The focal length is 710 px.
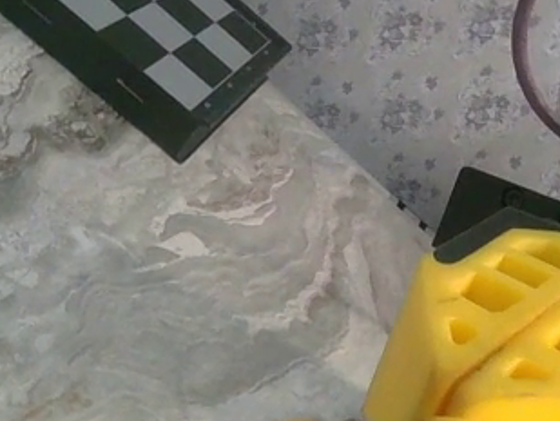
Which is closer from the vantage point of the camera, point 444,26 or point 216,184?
point 216,184

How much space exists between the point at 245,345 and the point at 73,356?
11.0 centimetres

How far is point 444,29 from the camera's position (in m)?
0.659

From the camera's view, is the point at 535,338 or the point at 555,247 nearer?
the point at 535,338

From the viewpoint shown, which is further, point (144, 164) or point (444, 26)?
point (444, 26)

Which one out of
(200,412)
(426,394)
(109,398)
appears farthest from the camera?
(200,412)

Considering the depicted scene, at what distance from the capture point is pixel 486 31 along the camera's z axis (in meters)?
0.645

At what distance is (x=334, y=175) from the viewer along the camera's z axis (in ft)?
2.067

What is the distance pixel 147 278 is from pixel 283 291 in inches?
4.07

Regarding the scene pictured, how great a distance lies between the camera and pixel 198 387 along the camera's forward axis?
412 mm

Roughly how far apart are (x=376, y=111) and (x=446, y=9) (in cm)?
12.6

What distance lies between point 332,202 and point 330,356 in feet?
0.518

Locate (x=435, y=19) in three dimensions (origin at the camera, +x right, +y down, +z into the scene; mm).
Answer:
(148, -181, 657)

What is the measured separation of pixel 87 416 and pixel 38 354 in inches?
1.55

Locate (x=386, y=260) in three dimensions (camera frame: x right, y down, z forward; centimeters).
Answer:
(9.1, 4.2, 59.8)

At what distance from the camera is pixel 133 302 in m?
0.422

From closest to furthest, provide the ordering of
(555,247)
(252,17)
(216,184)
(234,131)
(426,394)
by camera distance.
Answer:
(426,394), (555,247), (216,184), (234,131), (252,17)

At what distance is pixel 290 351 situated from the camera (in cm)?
47.0

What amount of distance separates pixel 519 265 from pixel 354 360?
0.379 meters

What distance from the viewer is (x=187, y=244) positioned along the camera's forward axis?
47.5 cm

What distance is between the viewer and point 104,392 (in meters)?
0.377

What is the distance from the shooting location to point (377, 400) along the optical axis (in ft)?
0.405

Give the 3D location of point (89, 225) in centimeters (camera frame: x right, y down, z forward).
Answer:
(-11.2, 0.9, 43.9)
